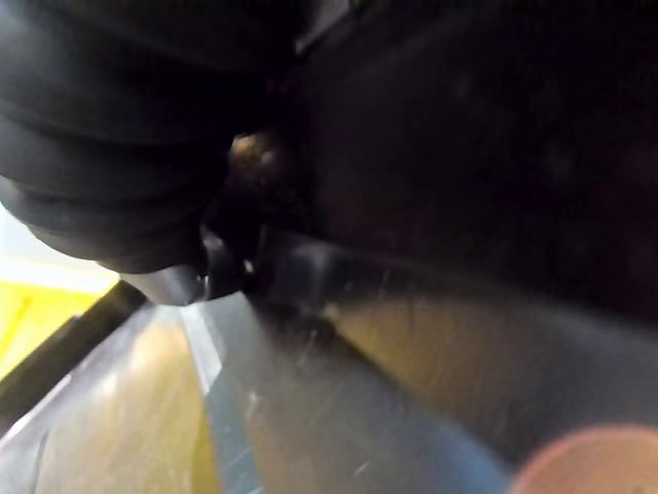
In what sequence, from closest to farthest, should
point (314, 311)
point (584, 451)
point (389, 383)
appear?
point (584, 451) < point (389, 383) < point (314, 311)

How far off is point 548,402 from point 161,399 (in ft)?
0.389

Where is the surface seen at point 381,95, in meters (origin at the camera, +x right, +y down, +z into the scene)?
(0.011, -0.030, 0.057)

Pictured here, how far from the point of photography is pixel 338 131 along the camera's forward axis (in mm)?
64

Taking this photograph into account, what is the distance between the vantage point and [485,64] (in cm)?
4.4

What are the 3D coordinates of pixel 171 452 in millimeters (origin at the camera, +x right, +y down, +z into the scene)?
(-44, 57, 92)

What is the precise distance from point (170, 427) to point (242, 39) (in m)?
0.109

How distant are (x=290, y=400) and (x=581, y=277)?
6.0 centimetres

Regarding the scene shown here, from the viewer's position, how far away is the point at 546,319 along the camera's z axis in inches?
1.55

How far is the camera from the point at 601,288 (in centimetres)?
3.7

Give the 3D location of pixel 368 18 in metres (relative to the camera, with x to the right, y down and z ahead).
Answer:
(0.008, -0.042, 0.053)

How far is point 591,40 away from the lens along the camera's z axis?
0.035m

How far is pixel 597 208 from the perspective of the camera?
0.036 metres

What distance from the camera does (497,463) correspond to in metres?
0.040

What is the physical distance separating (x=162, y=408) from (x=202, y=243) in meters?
0.071

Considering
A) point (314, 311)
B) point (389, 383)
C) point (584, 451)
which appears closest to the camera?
point (584, 451)

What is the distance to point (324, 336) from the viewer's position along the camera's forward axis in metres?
0.074

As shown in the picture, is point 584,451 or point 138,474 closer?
point 584,451

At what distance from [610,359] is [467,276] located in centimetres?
2.1

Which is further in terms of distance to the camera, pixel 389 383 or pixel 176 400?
pixel 176 400

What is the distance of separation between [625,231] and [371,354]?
0.042m

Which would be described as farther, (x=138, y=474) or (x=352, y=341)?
(x=138, y=474)

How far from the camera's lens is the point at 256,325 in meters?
0.125
